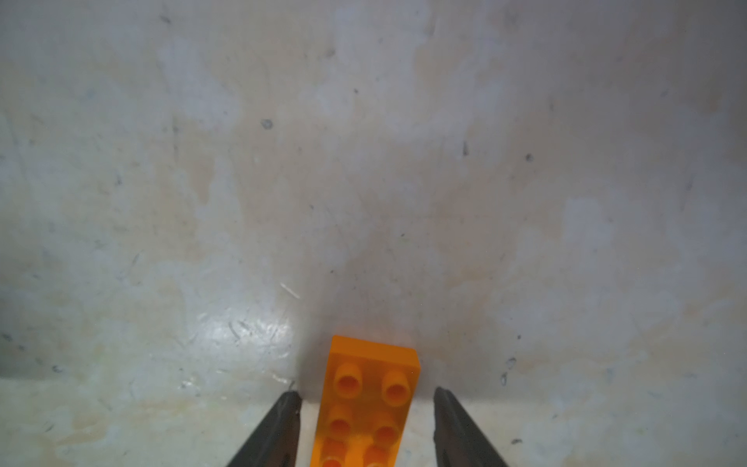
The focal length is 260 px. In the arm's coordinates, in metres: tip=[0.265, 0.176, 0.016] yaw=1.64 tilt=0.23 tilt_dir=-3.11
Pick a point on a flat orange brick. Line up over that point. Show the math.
Flat orange brick: pixel (374, 364)
Where the gripper would land: (370, 397)
Offset right in the image ≈ 0.001 m
Offset up in the image ≈ 0.016 m
Image right, in the arm's axes = (cos(yaw), sin(yaw)) = (cos(1.64), sin(1.64)) = (-0.069, 0.998)
Image up, in the arm's axes = (-sin(yaw), cos(yaw)) = (-0.998, -0.069)
Move = offset right × image right + offset up × image up = 0.001 × (-0.069, 0.998) + 0.016 × (-0.998, -0.069) = (-0.016, 0.000) m
New position = tip + move = (0.265, 0.176) + (-0.016, 0.000) = (0.249, 0.176) m
Length of the move = √((-0.016)² + 0.000²) = 0.016 m
Lined up before the move (within 0.02 m)? 0.016 < 0.02, so yes
